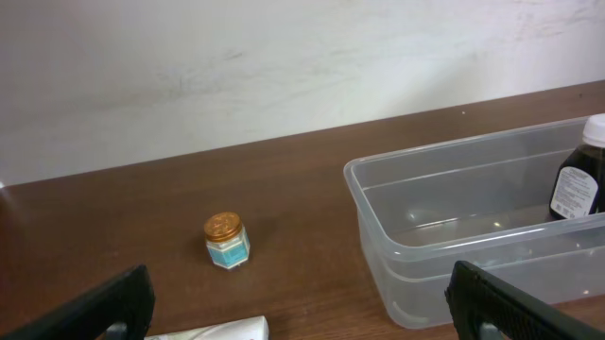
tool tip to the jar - 9.3 inches
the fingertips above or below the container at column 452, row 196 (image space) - below
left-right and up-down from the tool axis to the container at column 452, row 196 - right by 6.4 inches and down by 3.9 inches
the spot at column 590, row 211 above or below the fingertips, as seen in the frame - above
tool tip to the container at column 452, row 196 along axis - 8.5 inches
